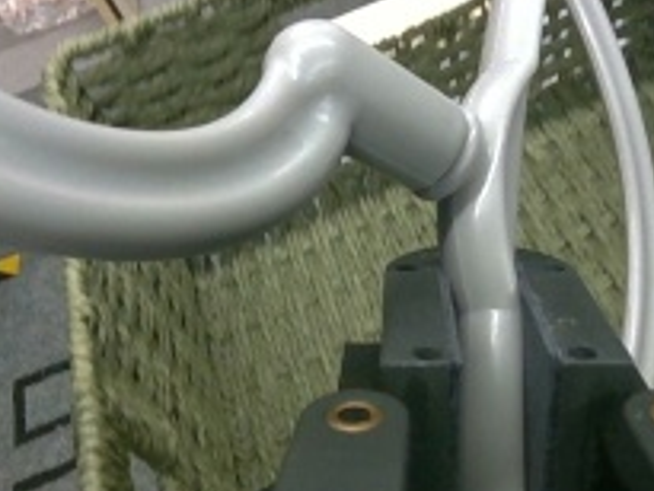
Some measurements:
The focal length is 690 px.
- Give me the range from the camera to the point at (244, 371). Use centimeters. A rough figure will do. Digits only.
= 30
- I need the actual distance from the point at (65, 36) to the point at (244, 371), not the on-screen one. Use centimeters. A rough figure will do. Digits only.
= 169
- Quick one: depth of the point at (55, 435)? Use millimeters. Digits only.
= 1127
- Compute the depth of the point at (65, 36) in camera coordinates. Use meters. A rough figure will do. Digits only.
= 1.78
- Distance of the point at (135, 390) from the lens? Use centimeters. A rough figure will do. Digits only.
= 20
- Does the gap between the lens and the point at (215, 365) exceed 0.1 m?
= Yes.
